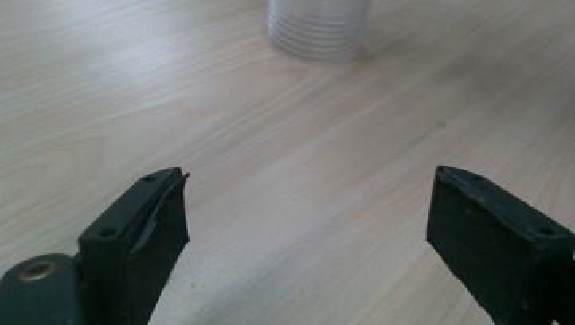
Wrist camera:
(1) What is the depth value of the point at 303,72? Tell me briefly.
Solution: Somewhere near 23.6 cm.
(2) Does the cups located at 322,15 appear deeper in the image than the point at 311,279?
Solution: Yes.
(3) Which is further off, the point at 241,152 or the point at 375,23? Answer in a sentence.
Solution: The point at 375,23 is further.
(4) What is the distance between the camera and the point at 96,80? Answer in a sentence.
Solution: It's 20.3 cm away.
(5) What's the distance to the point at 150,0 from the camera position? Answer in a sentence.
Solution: Its depth is about 26.6 cm.
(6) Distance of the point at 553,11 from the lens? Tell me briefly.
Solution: Maybe 35.6 cm.
